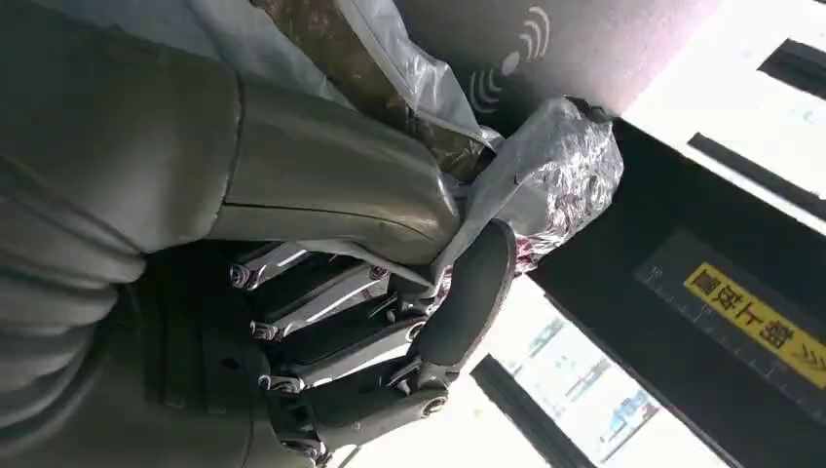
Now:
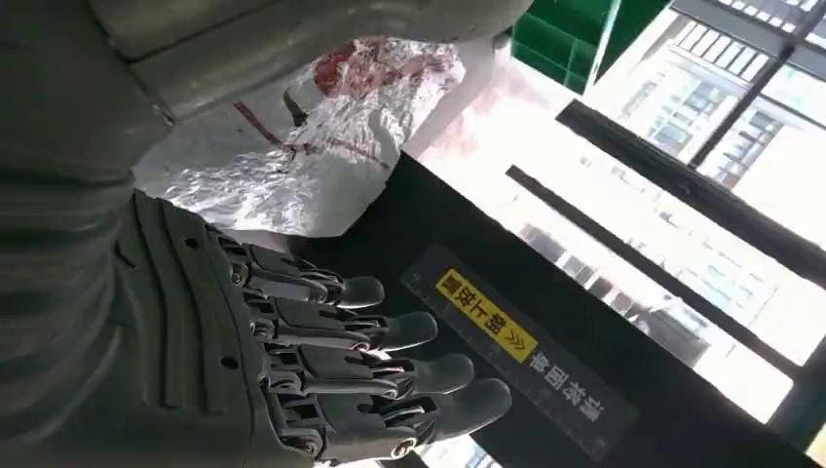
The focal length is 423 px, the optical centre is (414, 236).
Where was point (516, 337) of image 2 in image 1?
[811, 354]
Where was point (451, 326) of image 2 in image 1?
[708, 333]
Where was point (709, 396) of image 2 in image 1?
out of view
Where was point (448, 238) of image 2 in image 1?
[697, 225]
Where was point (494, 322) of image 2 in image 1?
[773, 332]
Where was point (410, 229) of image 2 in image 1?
[644, 215]
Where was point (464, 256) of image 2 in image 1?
[721, 248]
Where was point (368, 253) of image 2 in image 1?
[591, 243]
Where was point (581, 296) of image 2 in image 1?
out of view
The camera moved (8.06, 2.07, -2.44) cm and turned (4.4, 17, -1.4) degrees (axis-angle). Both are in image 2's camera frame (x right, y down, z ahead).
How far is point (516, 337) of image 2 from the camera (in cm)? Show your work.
In image 1: (811, 354)
Lens distortion: small
Without the rotation = (811, 354) rotated by (-4.4, -17, 1.4) degrees = (625, 371)
Parallax in x = 625 - 516 = 109 px
Pixels from centre = 625 - 414 = 211 px
Depth = (focal length · move right - pixels from centre · move ahead) / parallax = (423 · 8.06 - 211 · (-2.44)) / 109 = (3409.38 - (-514.84)) / 109 = 3924.22 / 109 = 36.0 cm
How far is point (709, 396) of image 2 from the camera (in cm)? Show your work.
In image 1: out of view, so can't triangulate
Depth ≈ 31.5 cm
